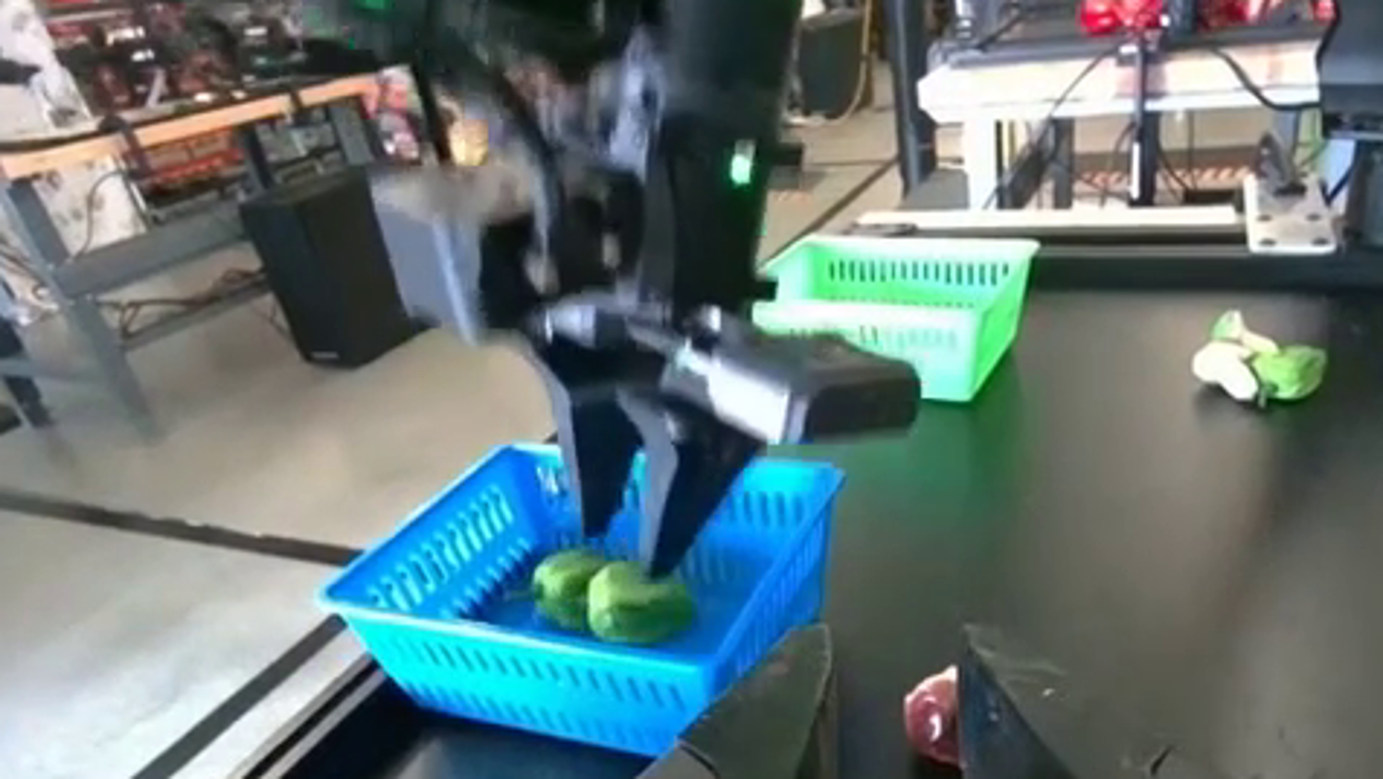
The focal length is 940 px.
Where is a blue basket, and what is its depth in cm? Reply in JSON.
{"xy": [428, 594], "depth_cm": 34.9}
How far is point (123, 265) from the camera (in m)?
3.076
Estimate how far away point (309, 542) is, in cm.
227.8
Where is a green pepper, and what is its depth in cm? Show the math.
Location: (643, 608)
Edge pixels: (588, 603), (692, 603)
Span in pixels = 692 − 588 = 104 px
True span ≈ 3.9 cm
Distance from the camera = focal length × true span ÷ span in pixels = 940 × 3.9 ÷ 104 = 35.2 cm
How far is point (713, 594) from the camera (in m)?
0.372
